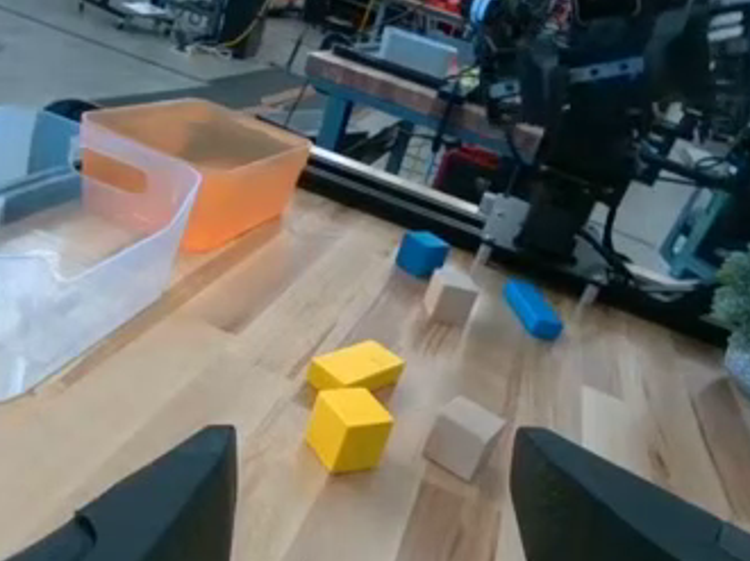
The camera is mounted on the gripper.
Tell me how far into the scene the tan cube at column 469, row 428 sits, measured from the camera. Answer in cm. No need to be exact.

about 39cm

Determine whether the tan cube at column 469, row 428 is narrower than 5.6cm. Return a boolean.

true

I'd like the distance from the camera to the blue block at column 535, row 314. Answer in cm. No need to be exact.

about 60cm

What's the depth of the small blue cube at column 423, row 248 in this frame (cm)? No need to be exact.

about 63cm

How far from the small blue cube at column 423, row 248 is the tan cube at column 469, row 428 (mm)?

about 271mm

